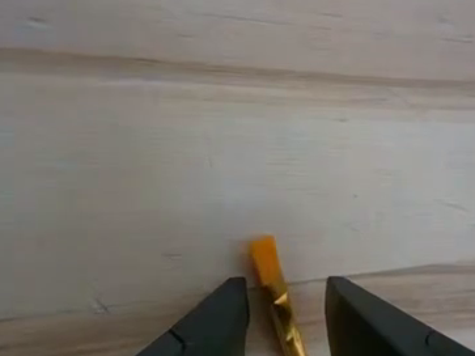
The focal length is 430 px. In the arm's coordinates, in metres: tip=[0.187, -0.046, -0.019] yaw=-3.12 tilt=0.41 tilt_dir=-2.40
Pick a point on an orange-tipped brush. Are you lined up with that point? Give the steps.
Orange-tipped brush: at (263, 246)
Going straight down, the gripper lands at: (287, 293)
Gap right in the image ≈ -0.008 m
Gap up in the image ≈ 0.013 m
Image right, in the arm's axes = (cos(yaw), sin(yaw)) = (cos(-3.12), sin(-3.12)) = (-1.000, -0.022)
Image up, in the arm's axes = (-sin(yaw), cos(yaw)) = (0.022, -1.000)
Move = gap right × image right + gap up × image up = -0.008 × (-1.000, -0.022) + 0.013 × (0.022, -1.000) = (0.008, -0.013) m
Target = tip + move = (0.187, -0.046) + (0.008, -0.013) = (0.195, -0.059) m
Length of the move = √(0.008² + (-0.013)²) = 0.015 m
Lined up (within 0.02 m)? 0.015 < 0.02, so yes
